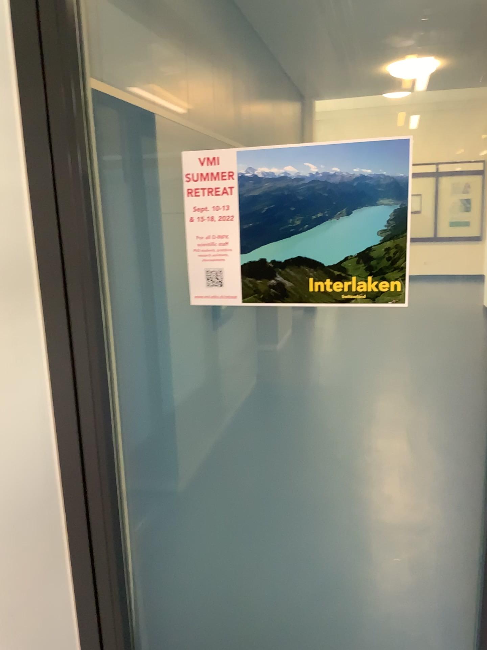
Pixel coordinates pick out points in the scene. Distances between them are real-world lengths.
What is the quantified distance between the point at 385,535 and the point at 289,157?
7.32ft

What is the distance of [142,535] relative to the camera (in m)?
2.75

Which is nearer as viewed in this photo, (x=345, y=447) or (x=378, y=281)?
(x=378, y=281)

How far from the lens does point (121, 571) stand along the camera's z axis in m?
1.24

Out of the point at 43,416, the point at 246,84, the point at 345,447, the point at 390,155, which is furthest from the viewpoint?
the point at 246,84

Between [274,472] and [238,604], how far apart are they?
1.16m

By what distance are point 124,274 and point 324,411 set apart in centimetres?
211

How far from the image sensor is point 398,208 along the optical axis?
3.13ft

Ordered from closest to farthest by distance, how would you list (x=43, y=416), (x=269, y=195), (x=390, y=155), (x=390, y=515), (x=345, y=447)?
(x=390, y=155) < (x=269, y=195) < (x=43, y=416) < (x=390, y=515) < (x=345, y=447)

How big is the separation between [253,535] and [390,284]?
80.7 inches

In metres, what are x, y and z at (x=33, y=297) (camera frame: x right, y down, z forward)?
(-0.43, -0.04, 1.11)

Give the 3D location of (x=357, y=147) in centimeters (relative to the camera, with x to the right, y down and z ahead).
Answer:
(21, -30, 97)

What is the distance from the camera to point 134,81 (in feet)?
8.33

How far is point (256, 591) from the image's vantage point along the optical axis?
229 cm

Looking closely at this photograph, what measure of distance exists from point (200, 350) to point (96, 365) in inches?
92.7

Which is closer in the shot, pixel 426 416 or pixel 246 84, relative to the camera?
pixel 426 416

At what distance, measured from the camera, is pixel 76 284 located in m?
1.10

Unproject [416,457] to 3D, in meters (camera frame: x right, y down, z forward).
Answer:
(1.11, 0.89, 3.48)

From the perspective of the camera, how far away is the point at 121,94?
2381 millimetres

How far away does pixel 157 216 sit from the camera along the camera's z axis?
2.87m

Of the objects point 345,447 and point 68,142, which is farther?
point 345,447

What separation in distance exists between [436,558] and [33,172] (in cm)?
235

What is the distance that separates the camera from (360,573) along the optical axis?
2.38m
